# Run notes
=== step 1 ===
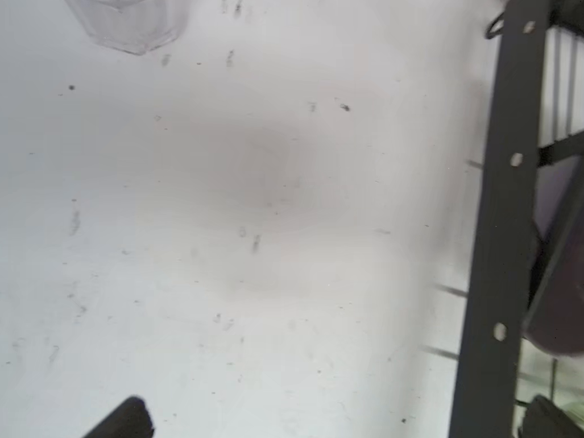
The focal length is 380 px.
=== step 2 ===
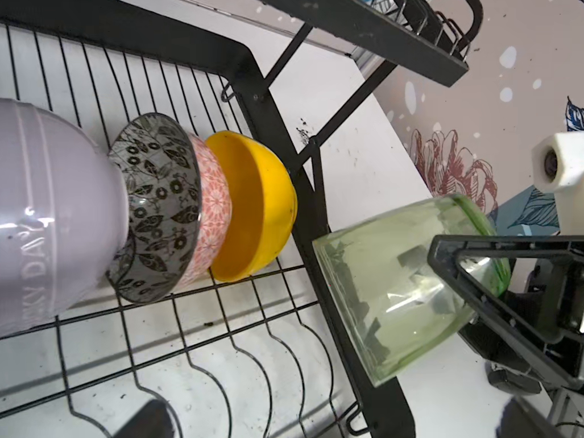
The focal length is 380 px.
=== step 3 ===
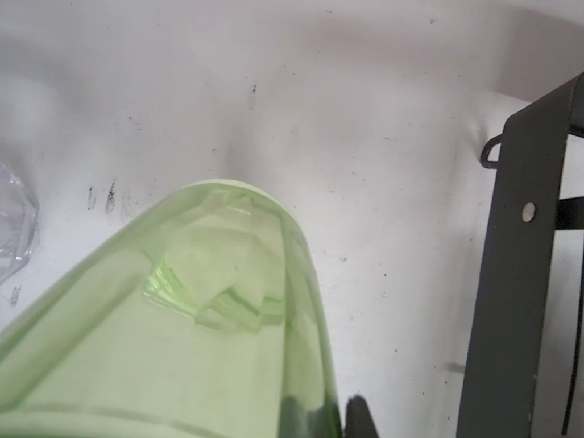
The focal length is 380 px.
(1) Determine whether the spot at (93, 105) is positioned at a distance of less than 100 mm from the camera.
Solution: nope
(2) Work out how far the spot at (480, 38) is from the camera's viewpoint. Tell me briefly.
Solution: Somewhere near 217 mm.
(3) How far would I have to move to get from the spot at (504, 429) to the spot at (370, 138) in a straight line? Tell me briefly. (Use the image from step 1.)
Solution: Around 177 mm.
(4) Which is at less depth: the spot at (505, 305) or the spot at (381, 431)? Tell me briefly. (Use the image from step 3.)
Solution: The nearer one is the spot at (505, 305).
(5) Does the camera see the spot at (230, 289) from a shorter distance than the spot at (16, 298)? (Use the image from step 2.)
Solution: nope
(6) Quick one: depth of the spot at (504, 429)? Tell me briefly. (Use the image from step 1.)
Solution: The depth is 174 mm.
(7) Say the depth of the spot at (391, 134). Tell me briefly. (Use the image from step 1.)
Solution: The spot at (391, 134) sits about 269 mm away.
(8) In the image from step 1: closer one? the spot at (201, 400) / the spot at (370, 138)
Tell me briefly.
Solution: Going with the spot at (201, 400).
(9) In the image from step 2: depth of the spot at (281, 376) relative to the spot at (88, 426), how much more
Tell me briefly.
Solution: About 91 mm.
